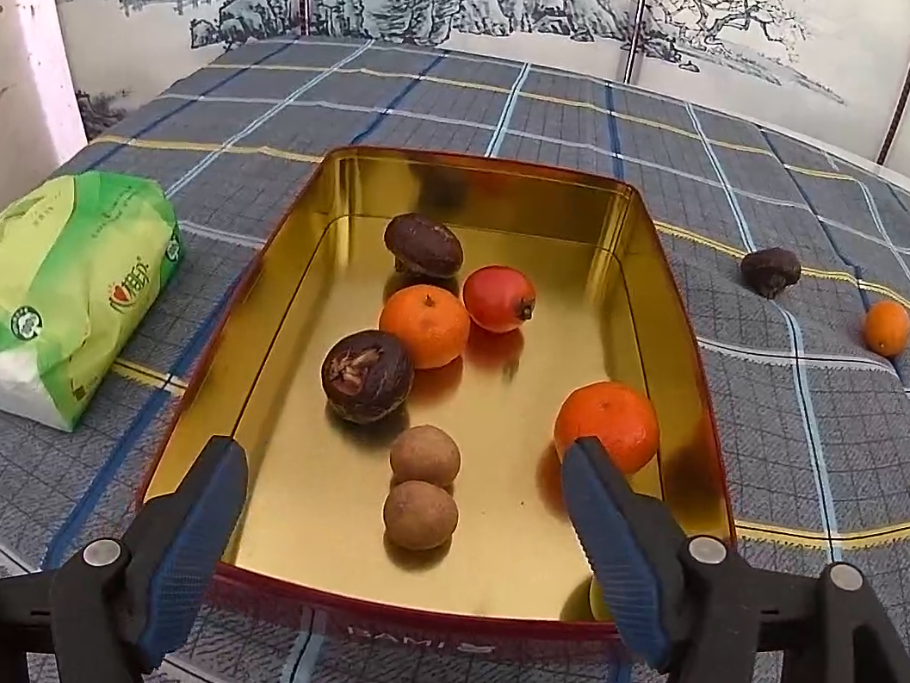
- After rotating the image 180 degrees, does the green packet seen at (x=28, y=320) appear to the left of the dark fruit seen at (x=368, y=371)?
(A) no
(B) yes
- A
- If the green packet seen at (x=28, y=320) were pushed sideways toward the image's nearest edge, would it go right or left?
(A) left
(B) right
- A
